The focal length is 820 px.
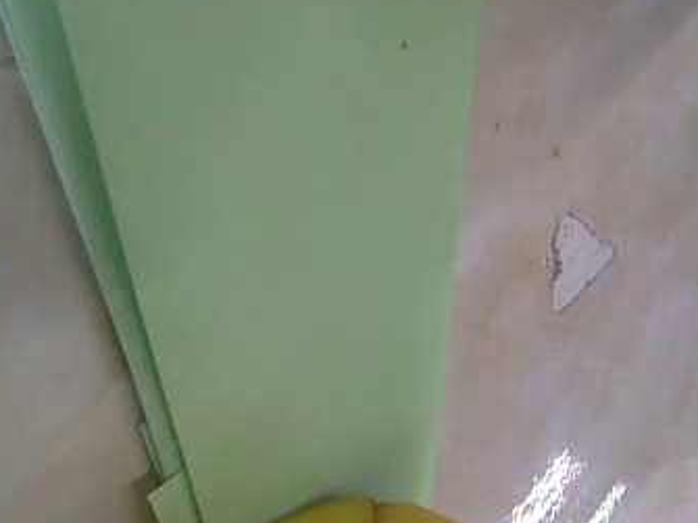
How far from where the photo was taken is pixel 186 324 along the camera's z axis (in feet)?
0.246

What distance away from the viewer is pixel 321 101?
8.0 cm

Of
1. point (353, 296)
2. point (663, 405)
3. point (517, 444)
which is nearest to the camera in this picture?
point (353, 296)

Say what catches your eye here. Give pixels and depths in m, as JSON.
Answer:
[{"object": "light-green paper", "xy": [296, 136], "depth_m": 0.079}]

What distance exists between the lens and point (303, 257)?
8.2 centimetres

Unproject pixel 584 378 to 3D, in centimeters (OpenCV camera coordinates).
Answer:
(3.6, 1.8, 12.4)

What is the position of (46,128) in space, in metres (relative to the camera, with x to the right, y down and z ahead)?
(-0.024, -0.011, 0.066)

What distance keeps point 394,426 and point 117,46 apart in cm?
5.2

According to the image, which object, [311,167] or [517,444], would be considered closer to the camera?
[311,167]

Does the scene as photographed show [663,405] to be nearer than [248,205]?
No

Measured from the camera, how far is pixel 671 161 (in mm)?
131

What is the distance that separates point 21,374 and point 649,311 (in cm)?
10.0

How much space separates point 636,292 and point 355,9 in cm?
7.3

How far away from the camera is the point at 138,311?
0.073 meters

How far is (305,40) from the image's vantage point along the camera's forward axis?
7.8 cm

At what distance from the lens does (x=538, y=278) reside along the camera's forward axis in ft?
0.367

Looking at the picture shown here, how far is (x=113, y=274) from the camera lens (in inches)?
2.81
